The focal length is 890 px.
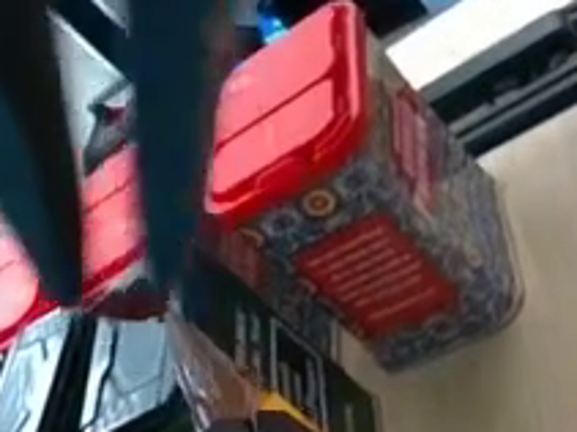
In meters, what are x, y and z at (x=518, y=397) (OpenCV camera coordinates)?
(0.057, 0.046, 0.230)

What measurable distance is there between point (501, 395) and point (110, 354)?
101 mm

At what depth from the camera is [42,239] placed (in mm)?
113

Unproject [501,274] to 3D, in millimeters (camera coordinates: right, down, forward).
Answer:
(57, 16, 248)

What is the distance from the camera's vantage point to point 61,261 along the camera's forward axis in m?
0.12

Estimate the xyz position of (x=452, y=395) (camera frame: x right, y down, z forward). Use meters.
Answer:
(0.044, 0.049, 0.243)

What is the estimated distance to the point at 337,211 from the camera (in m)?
0.22

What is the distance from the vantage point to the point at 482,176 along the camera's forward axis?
278mm

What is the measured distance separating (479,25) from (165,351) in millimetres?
472

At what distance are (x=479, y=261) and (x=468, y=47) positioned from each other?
0.39 m

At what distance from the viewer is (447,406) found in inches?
9.55

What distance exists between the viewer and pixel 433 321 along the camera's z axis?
9.59 inches

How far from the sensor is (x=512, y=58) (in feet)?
1.85

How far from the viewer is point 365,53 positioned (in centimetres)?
23.4

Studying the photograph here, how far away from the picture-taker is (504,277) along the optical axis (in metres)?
0.25

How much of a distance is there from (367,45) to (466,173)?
0.05 metres

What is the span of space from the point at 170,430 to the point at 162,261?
0.279ft
